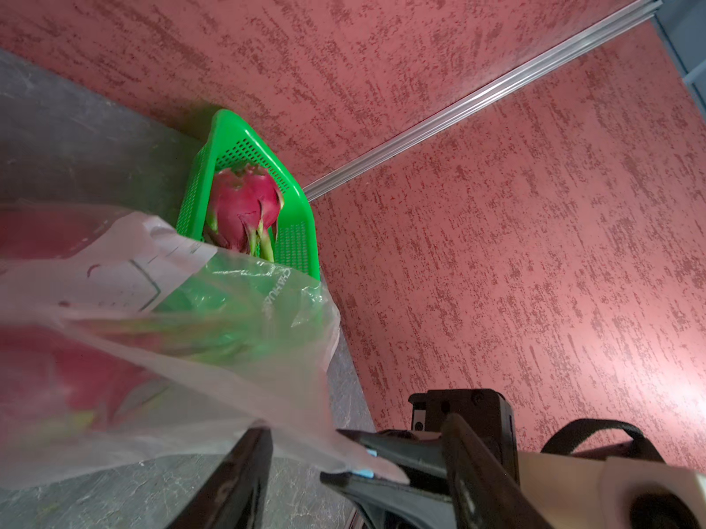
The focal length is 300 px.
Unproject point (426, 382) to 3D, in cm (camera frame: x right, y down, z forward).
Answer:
(20.2, 30.1, 80.9)

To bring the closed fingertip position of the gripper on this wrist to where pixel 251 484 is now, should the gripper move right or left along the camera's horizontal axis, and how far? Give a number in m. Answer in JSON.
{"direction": "left", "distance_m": 0.028}

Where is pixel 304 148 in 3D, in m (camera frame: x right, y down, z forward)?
(-0.114, -0.256, 0.699)

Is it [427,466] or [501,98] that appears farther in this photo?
[501,98]

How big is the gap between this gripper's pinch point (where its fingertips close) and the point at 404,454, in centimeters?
3.8

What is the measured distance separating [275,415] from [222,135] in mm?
506

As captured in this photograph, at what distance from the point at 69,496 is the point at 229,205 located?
319mm

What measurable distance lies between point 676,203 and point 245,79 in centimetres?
91.1

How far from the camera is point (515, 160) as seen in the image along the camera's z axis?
0.75 meters

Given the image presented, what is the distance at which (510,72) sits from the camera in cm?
72.3

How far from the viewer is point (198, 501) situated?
65 millimetres

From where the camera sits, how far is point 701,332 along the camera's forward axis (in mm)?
627

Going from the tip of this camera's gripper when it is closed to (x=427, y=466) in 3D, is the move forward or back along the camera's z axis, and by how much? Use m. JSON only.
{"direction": "forward", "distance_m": 0.026}

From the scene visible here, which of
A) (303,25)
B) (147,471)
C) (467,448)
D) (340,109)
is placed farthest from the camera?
(340,109)

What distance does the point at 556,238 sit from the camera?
716 mm

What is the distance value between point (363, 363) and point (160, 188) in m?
0.65

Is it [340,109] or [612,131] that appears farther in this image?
[612,131]

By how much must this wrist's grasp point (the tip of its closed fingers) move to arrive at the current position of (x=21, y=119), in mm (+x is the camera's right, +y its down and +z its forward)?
(-334, -187, 208)

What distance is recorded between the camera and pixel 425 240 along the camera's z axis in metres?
0.82

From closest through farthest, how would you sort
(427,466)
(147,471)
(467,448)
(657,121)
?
(467,448) < (427,466) < (147,471) < (657,121)

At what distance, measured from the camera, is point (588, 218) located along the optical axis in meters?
0.70

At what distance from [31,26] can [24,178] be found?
157 mm

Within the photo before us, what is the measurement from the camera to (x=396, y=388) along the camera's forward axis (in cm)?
83.7

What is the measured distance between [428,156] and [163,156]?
629mm

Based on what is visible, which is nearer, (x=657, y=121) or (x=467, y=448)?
(x=467, y=448)

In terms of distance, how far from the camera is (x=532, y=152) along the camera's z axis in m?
0.74

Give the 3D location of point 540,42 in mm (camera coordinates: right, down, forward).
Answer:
(420, -465, 654)
